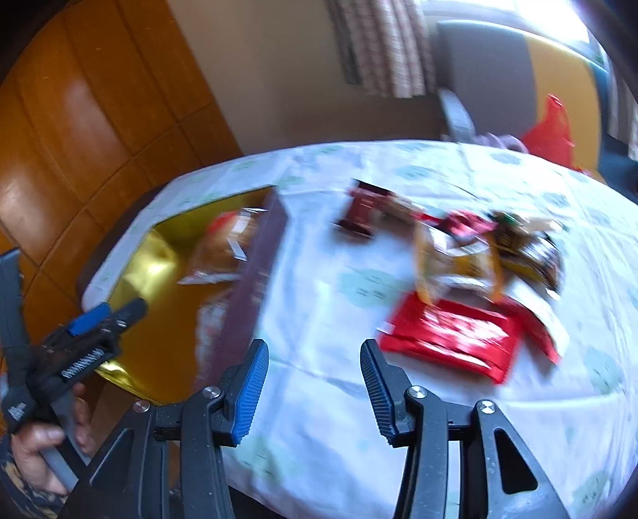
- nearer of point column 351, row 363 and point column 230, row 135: Point column 351, row 363.
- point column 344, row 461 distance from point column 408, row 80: 112.4 cm.
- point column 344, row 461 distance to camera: 13.9 cm.
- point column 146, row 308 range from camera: 18.1 cm.
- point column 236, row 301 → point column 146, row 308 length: 8.7 cm.
